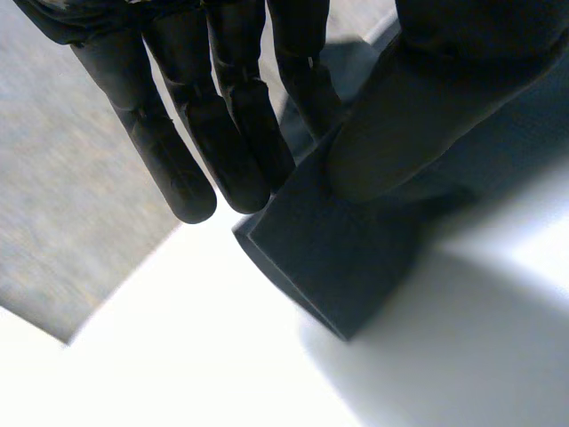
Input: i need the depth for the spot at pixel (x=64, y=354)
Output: ~57.6 cm
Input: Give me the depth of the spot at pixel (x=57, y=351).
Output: ~58.3 cm
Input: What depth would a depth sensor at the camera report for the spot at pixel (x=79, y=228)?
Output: ~60.1 cm
